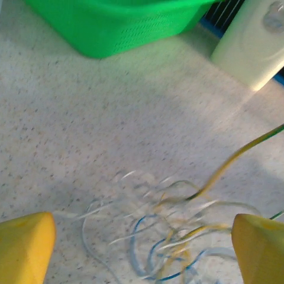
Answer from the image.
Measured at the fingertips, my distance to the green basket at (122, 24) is 0.263 m.
